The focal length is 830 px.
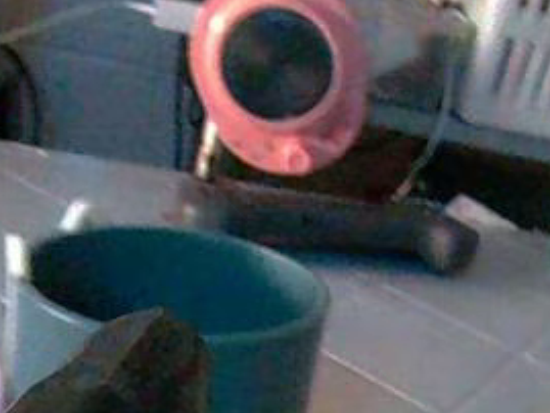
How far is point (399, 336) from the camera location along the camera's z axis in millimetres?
457

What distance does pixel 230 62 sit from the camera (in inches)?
25.66

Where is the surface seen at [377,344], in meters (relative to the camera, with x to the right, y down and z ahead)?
(0.055, 0.075, 0.444)

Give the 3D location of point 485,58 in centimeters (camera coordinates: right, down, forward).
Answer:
(18.9, -13.3, 74.3)

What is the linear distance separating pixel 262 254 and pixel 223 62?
37.2 cm

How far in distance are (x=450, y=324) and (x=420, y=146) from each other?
1.027 feet

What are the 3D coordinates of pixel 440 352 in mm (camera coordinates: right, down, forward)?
(91, 80, 446)

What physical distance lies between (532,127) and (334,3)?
0.240 meters

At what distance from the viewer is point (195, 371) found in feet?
0.304

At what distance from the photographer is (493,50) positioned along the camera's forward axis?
0.741 meters

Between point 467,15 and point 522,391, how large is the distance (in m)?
0.440

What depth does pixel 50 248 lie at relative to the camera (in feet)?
0.880

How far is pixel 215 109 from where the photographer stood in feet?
2.105

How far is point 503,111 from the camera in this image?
0.757 m

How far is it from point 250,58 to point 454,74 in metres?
0.205

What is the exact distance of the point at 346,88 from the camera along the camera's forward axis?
646mm

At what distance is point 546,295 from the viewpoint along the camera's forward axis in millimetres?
570
